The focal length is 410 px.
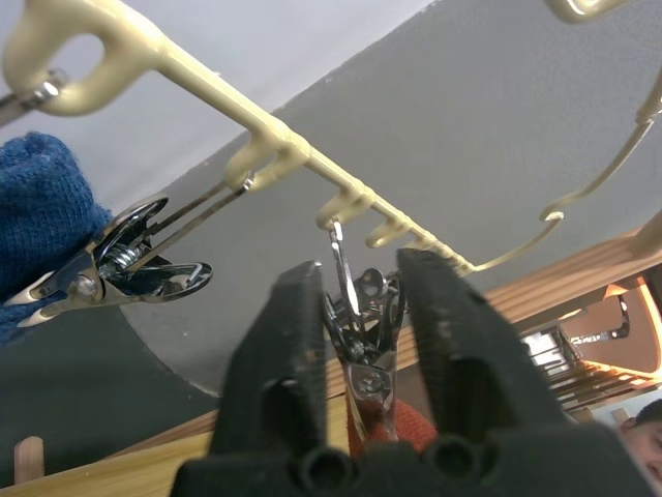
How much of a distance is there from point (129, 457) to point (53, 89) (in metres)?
0.304

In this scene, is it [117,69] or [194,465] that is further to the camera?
[117,69]

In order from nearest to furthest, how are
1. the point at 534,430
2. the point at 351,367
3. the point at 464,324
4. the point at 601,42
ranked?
the point at 534,430 < the point at 464,324 < the point at 351,367 < the point at 601,42

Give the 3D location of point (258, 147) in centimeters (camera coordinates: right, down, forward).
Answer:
(-2.2, -3.1, 12.6)

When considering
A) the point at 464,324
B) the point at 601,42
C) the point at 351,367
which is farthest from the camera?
the point at 601,42

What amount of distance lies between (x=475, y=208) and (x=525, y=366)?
22.87 inches

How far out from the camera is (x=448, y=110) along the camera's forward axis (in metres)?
0.566

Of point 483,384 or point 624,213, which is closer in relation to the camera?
point 483,384

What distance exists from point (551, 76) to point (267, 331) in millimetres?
511

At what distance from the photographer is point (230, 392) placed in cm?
7.1

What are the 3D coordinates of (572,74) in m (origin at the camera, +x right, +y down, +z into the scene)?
(0.270, -0.194, 0.450)

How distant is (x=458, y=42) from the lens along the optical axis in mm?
503

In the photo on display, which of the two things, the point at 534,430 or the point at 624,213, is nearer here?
the point at 534,430

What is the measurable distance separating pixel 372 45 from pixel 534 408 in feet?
2.090

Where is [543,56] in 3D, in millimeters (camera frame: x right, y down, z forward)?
(240, -216, 454)

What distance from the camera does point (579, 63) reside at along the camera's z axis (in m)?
0.440

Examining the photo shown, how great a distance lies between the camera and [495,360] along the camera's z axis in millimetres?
68

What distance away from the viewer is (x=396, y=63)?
0.573m

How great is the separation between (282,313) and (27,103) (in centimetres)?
7.6

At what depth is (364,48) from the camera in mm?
630

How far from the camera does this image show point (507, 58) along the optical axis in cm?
47.7

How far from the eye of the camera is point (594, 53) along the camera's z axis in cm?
43.0
